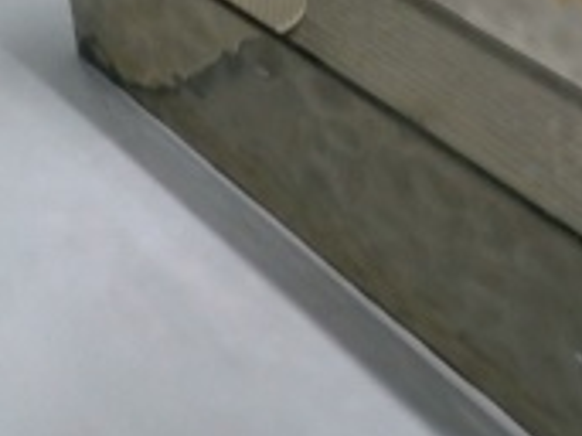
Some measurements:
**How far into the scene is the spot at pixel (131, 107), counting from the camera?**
298 mm

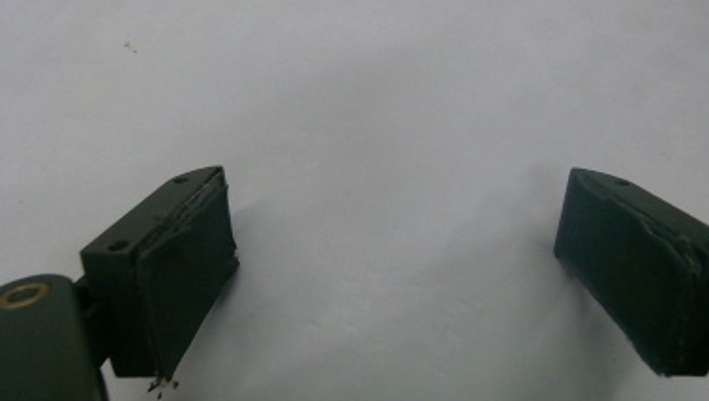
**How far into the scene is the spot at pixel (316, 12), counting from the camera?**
136 mm

